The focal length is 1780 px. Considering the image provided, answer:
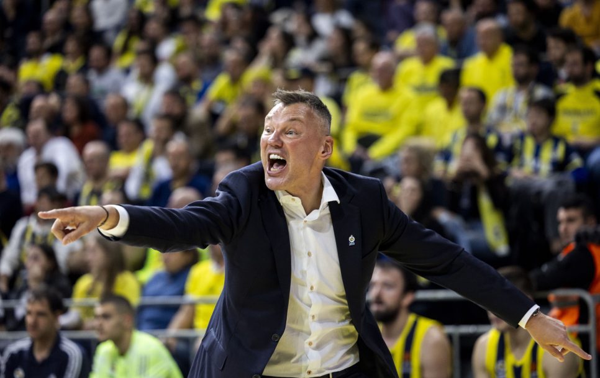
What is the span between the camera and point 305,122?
7.83 meters

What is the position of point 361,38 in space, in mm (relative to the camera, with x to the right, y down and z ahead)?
(788, -1925, 22734)

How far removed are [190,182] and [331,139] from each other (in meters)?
11.2

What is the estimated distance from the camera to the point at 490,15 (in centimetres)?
2150

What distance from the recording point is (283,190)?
7844mm

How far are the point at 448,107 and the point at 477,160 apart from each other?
367 cm

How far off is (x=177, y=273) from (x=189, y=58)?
883 cm

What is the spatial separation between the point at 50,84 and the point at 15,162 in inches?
261

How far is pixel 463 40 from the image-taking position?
22062 millimetres

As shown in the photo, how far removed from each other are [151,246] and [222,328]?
886 mm

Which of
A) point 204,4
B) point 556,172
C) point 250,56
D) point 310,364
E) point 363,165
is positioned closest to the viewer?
point 310,364

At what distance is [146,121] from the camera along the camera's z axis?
81.0 feet

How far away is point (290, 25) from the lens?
26.6 m

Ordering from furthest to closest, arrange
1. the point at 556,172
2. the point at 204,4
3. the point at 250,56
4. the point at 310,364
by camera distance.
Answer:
1. the point at 204,4
2. the point at 250,56
3. the point at 556,172
4. the point at 310,364

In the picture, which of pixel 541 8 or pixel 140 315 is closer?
pixel 140 315

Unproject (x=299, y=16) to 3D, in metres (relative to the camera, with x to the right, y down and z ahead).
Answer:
(0.00, -2.41, 24.86)

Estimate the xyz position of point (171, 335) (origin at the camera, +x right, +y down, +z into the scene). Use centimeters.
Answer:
(-103, 117, 1418)

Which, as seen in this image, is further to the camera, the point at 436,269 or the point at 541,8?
the point at 541,8

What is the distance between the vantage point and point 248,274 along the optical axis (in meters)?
7.45

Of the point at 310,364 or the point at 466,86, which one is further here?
the point at 466,86

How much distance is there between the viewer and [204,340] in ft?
25.4

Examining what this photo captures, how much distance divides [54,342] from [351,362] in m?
6.43

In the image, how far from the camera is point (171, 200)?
17.7m
